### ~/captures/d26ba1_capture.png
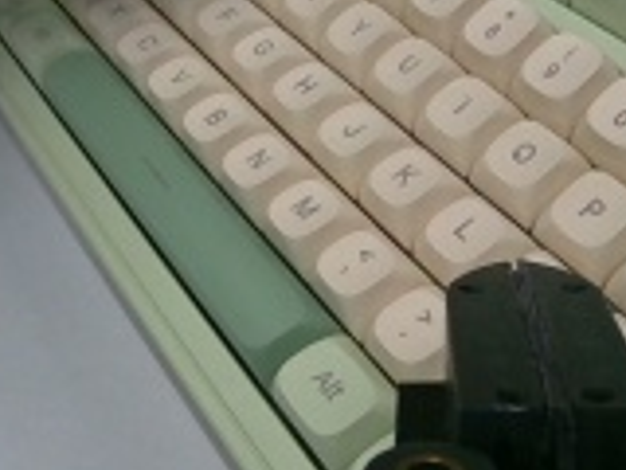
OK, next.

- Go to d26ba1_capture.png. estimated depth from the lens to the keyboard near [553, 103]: 16.3cm.
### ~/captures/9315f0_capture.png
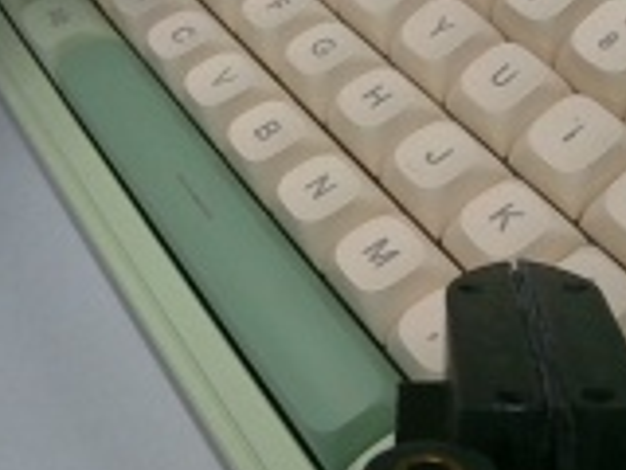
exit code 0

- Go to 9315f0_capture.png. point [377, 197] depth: 14.8cm.
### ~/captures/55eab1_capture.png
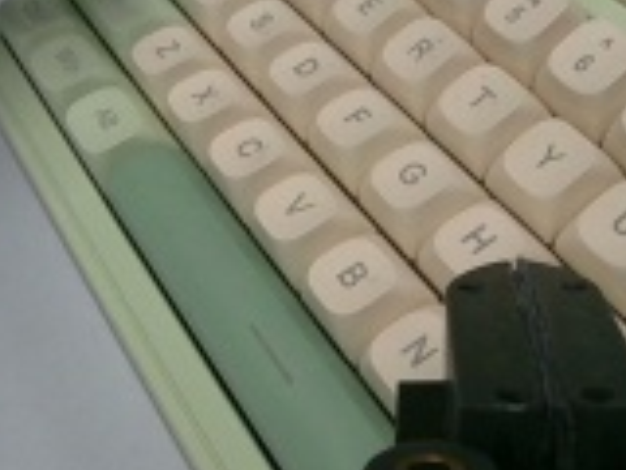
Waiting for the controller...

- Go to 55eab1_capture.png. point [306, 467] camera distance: 12.7cm.
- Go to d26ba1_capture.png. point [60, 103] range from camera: 22.3cm.
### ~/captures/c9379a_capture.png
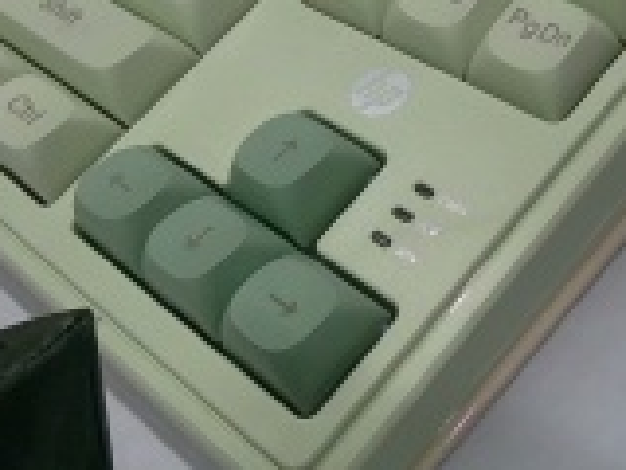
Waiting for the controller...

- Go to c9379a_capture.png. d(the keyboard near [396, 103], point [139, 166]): 4.2cm.
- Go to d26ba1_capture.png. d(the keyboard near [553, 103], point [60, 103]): 12.4cm.
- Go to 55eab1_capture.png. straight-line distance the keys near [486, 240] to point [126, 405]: 8.3cm.
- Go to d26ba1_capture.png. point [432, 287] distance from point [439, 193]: 2.0cm.
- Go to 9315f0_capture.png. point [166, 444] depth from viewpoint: 16.5cm.
